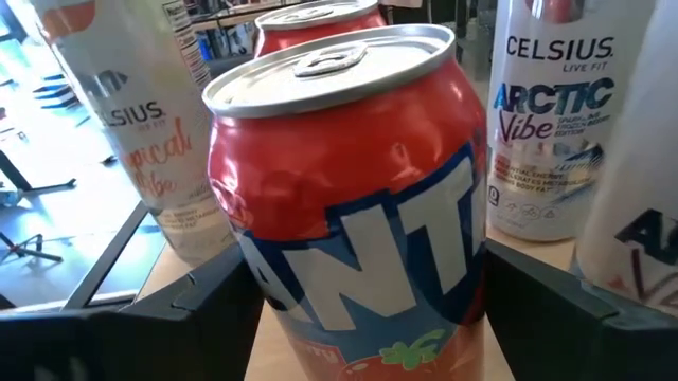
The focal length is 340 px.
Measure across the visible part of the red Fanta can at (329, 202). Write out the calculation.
Physical span ≈ 5.7 cm
Opposite edges: (219, 202), (485, 202)
Span in pixels = 485 - 219 = 266 px
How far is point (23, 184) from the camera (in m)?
2.65
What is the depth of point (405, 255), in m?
0.07
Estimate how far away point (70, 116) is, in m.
3.84
